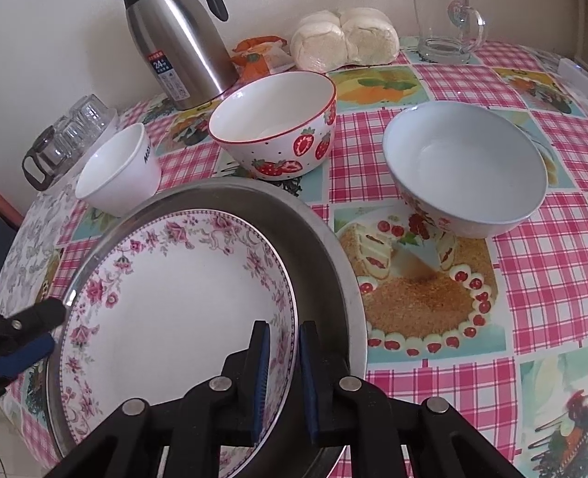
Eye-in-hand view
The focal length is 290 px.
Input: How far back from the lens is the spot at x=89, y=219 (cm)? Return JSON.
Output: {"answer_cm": 33.2}
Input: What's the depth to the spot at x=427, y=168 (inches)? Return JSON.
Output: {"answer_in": 7.1}
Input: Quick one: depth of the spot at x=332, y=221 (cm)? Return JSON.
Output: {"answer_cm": 21.3}
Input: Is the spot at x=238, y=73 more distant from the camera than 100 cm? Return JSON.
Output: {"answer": false}
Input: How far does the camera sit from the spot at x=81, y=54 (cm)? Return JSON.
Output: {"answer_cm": 43.1}
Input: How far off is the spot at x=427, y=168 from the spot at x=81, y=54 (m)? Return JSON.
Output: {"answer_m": 0.765}
